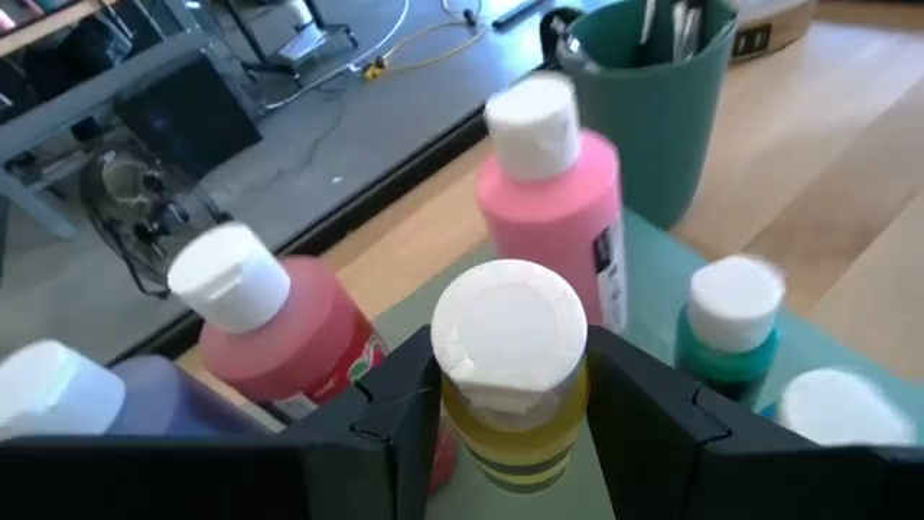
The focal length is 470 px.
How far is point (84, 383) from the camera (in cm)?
12.8
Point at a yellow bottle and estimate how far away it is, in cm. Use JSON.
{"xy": [508, 332], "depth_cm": 8.0}
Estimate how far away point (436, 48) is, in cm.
273.2
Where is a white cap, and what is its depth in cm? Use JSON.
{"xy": [228, 279], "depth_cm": 13.1}
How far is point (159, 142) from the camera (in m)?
2.306
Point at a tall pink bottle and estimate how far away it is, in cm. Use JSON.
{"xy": [546, 182], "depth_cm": 14.9}
